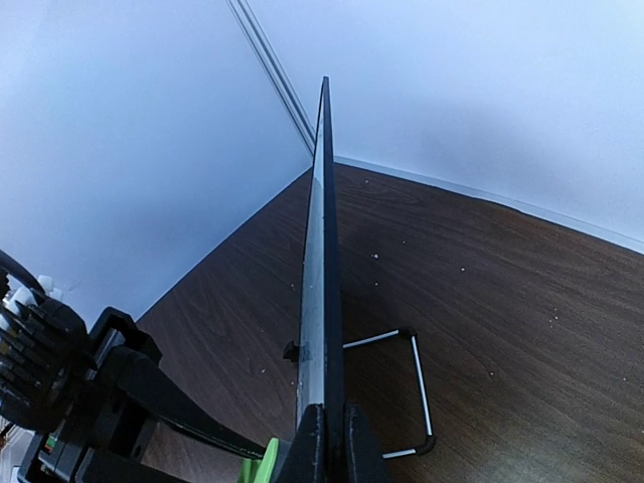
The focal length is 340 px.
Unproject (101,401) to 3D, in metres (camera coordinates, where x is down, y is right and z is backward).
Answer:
(0.068, -0.094, -0.110)

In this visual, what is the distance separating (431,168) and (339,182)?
209mm

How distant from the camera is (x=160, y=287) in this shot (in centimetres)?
73.7

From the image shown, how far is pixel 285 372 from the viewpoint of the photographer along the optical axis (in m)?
0.431

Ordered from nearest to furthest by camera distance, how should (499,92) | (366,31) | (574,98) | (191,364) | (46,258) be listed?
(574,98) < (499,92) < (366,31) < (191,364) < (46,258)

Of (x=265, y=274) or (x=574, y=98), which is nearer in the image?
(x=574, y=98)

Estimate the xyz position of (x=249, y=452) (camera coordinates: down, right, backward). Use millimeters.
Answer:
(94, -35, -129)

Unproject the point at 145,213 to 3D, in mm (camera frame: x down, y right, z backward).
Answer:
(-56, -396, -672)

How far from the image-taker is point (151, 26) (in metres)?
0.549

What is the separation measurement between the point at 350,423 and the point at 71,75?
746 mm

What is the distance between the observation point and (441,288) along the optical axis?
0.424 metres

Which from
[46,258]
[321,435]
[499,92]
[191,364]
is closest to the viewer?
[321,435]

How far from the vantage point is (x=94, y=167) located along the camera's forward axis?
1.880ft

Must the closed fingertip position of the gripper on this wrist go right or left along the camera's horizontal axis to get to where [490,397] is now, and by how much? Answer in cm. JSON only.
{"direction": "right", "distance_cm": 16.6}

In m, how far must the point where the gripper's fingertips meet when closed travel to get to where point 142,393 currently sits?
0.085

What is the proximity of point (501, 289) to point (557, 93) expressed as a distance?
24.9 centimetres

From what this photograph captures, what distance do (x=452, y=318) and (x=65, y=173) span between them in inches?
28.72

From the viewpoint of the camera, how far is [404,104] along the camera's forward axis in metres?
0.532

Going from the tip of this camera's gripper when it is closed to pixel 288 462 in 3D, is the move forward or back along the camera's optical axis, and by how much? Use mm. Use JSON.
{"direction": "back", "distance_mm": 29}

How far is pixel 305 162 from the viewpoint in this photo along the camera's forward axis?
35.12 inches

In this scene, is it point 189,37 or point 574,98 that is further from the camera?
point 189,37

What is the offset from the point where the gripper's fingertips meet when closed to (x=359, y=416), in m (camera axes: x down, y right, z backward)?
(-0.007, 0.007, 0.009)

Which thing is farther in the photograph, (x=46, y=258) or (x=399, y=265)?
(x=46, y=258)

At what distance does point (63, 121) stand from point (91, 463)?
0.675 metres

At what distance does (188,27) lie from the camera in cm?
59.8

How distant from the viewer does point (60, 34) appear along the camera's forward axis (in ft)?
1.434

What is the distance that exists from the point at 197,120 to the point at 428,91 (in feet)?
1.605
